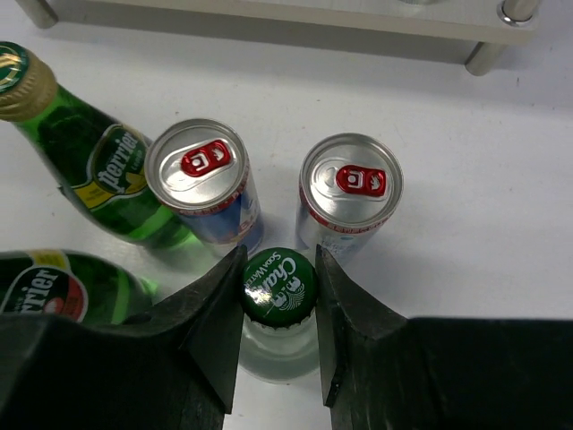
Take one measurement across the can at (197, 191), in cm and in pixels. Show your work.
Real span ≈ 4.8 cm
Edges: (160, 200), (252, 178)
Apparent span = √((252 − 160)² + (200 − 178)²) = 95 px
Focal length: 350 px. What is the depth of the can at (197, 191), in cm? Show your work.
Distance from the camera = focal length × real span ÷ apparent span = 350 × 4.8 ÷ 95 = 17.7 cm
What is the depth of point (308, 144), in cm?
33.0
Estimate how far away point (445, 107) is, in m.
0.34
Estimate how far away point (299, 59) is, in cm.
36.0
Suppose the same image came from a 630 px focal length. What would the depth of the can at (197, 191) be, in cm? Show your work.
Distance from the camera = focal length × real span ÷ apparent span = 630 × 4.8 ÷ 95 = 31.8 cm
